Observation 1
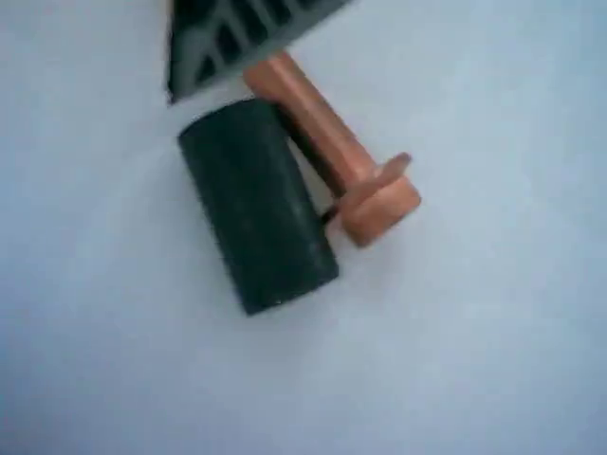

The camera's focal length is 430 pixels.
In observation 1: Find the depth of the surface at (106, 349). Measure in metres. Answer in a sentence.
The surface at (106, 349) sits about 0.212 metres away.

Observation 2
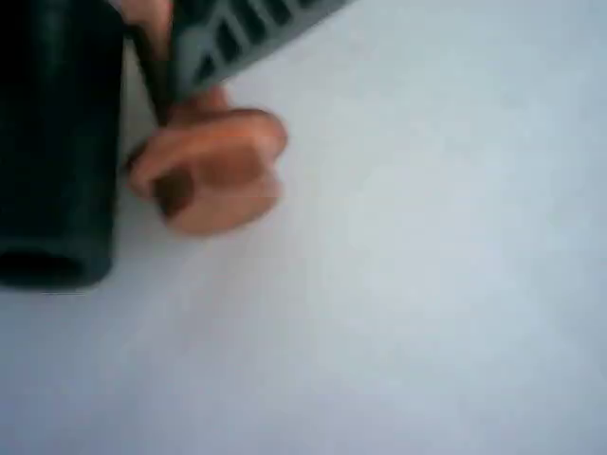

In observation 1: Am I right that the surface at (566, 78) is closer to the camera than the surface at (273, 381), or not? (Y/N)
Y

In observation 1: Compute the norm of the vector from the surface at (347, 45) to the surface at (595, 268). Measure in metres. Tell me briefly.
0.148 metres or so.

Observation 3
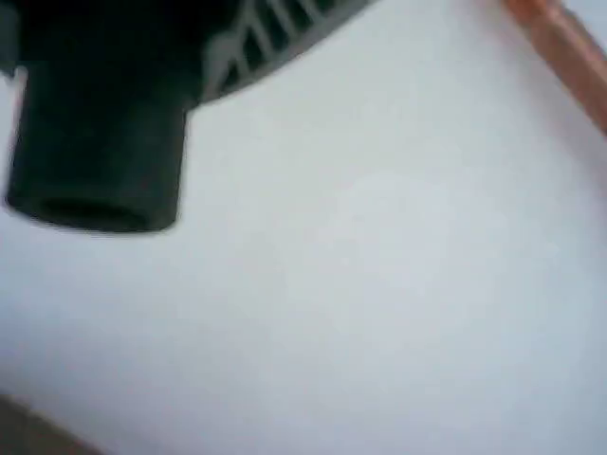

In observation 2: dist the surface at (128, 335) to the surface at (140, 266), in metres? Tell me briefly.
Best guess: 0.028 metres.

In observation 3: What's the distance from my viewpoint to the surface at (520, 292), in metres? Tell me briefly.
0.206 metres from the camera.

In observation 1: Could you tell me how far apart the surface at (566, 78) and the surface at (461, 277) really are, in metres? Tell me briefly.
Roughly 0.095 metres.

